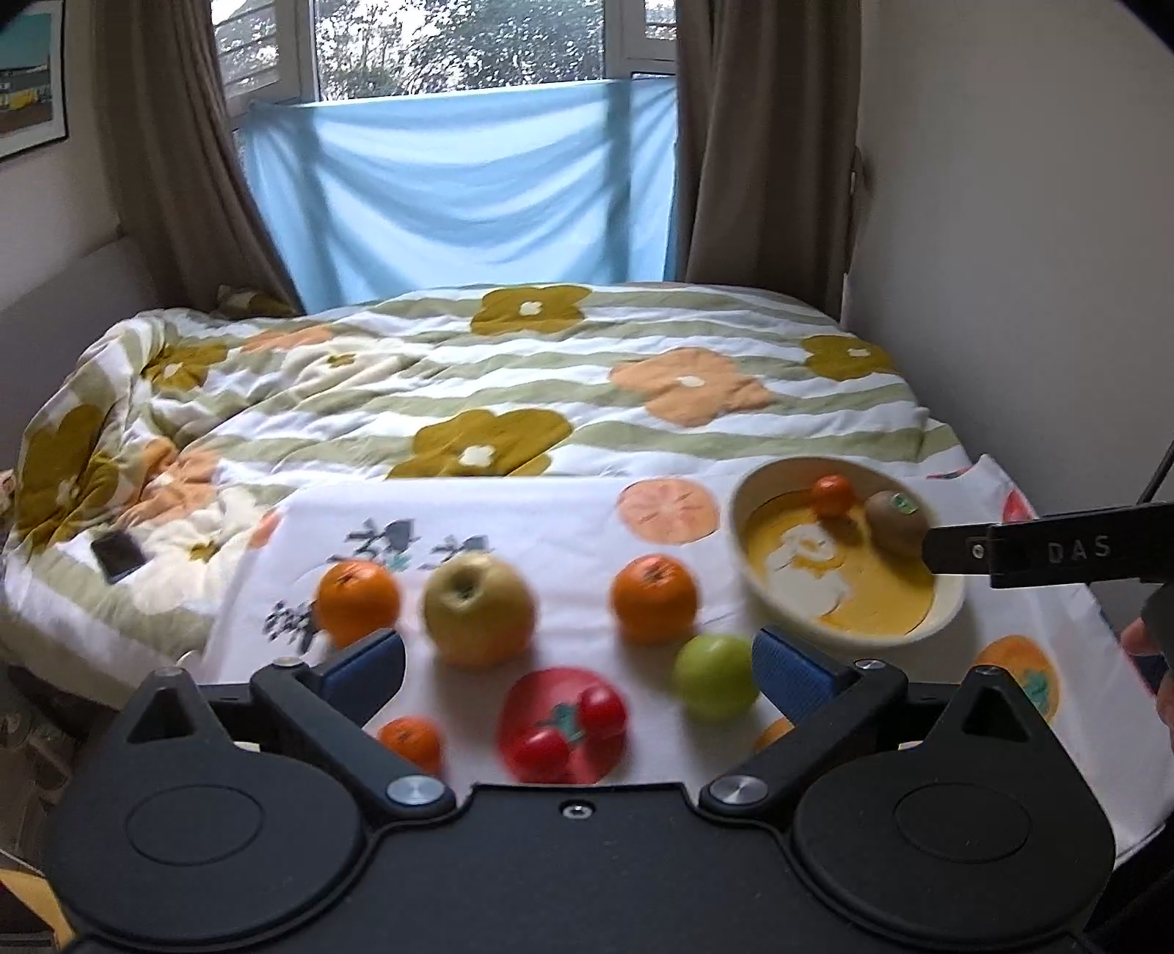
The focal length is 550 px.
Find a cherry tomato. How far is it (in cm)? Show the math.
Pixel: (601, 707)
Opposite edges: (578, 713), (625, 710)
Size in the image = sqrt((625 - 578)**2 + (713 - 710)**2) = 47 px
Actual size ~ 2.7 cm
Depth = focal length * actual size / size in the image = 550 * 2.7 / 47 = 31.6 cm
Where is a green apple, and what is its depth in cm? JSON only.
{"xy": [715, 687], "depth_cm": 28.7}
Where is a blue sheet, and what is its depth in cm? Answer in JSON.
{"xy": [389, 197], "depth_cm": 139.4}
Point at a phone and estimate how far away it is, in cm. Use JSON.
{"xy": [116, 551], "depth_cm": 66.9}
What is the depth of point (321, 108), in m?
1.17
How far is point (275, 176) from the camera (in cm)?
127.9
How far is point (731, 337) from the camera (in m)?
1.12
